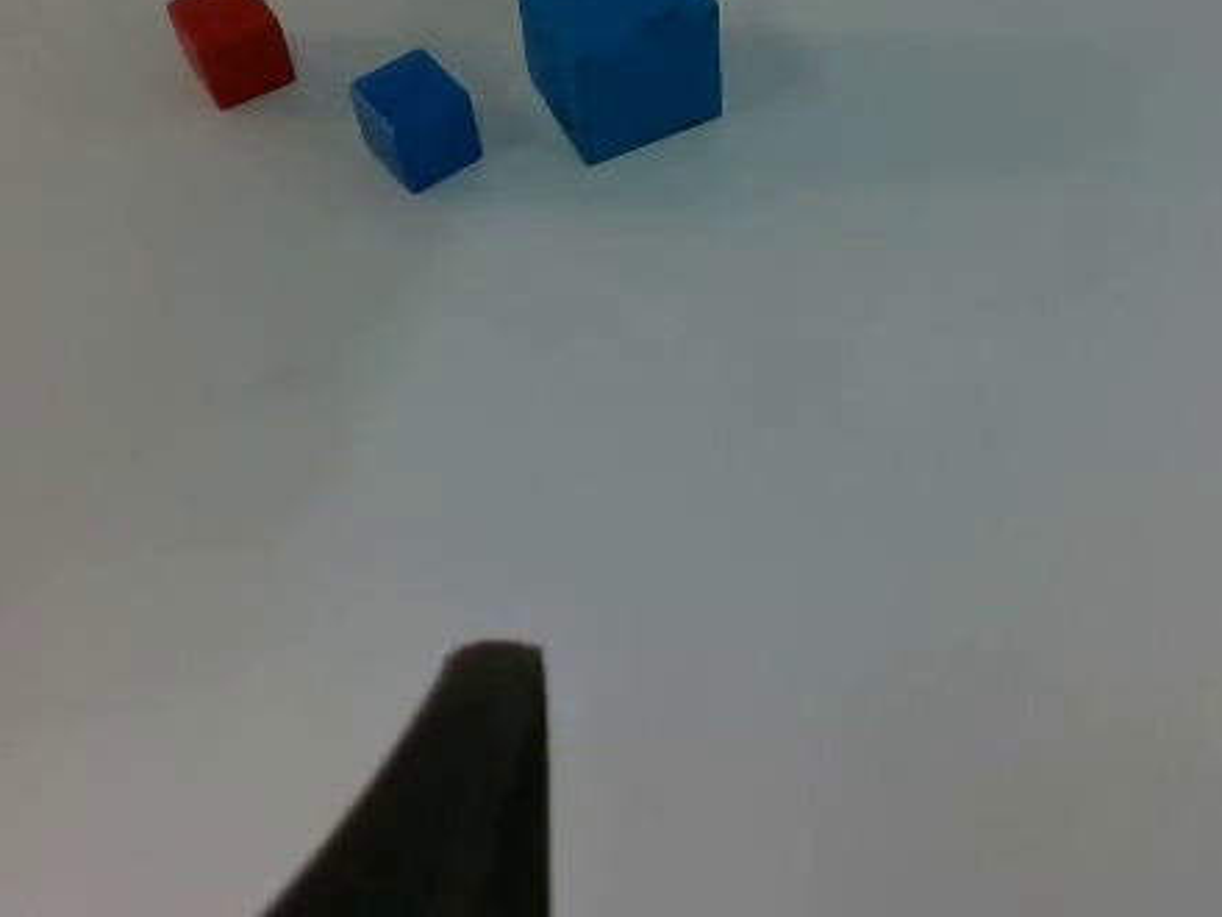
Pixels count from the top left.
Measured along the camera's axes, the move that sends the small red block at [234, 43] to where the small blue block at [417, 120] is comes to 6 centimetres to the right, 3 centimetres down and 3 centimetres back.
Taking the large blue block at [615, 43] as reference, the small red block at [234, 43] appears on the left side in the photo.
